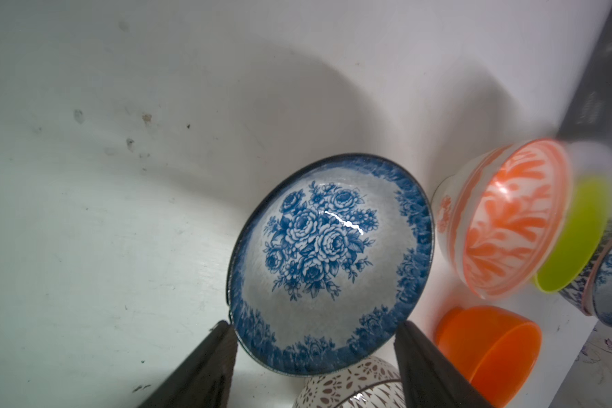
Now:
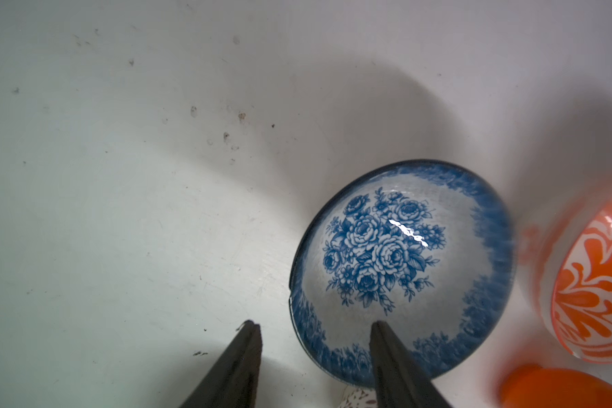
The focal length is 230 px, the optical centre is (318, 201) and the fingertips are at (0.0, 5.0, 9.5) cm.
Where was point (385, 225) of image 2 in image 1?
[323, 216]
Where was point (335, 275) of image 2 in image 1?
[280, 273]
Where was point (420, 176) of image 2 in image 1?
[347, 168]
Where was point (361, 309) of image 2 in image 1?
[309, 300]
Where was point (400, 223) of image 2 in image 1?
[336, 212]
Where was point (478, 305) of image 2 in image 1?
[409, 275]
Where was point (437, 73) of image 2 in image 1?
[355, 62]
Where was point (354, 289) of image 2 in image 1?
[300, 283]
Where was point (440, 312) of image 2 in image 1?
[379, 287]
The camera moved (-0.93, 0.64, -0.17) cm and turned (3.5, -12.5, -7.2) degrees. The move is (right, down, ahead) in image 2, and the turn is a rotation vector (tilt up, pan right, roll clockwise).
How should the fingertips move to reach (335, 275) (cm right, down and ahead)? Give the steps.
Same point in image 1: (280, 273)
Lens distortion: small
Corrected for the turn = (280, 273) rotated by (-3.5, 12.5, 7.2) degrees = (321, 285)
Parallax in x = 321 − 335 = -14 px
Pixels from centre = 321 − 318 = 3 px
Depth = (focal length × move right − pixels from centre × move ahead) ÷ parallax = (230 × (-0.93) − 3 × (-0.17)) ÷ (-14) = (-213.9 − (-0.51)) ÷ (-14) = -213.39 ÷ (-14) = 15.2 cm
Right of the camera ≈ 1.1 cm
Down from the camera ≈ 4.5 cm
Offset = (right, down, depth) − fingertips = (1.1, 4.5, 15.2) − (0.0, 5.0, 9.5) = (1.1, -0.5, 5.7) cm
Between the fingers? no
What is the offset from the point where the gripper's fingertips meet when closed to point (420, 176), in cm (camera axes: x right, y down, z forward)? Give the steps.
Same point in image 1: (347, 168)
Lens distortion: small
Corrected for the turn = (347, 168) rotated by (-3.5, 12.5, 7.2) degrees = (403, 188)
Parallax in x = 403 − 420 = -17 px
Pixels from centre = 403 − 318 = 85 px
Depth = (focal length × move right − pixels from centre × move ahead) ÷ parallax = (230 × (-0.93) − 85 × (-0.17)) ÷ (-17) = (-213.9 − (-14.45)) ÷ (-17) = -199.45 ÷ (-17) = 11.7 cm
Right of the camera = (x − centre x) × depth ÷ focal length = (420 − 318) × 11.7 ÷ 230 = 5.2 cm
Down from the camera = (y − centre y) × depth ÷ focal length = (176 − 201) × 11.7 ÷ 230 = -1.3 cm
Offset = (right, down, depth) − fingertips = (5.2, -1.3, 11.7) − (0.0, 5.0, 9.5) = (5.2, -6.3, 2.2) cm
Between the fingers? no
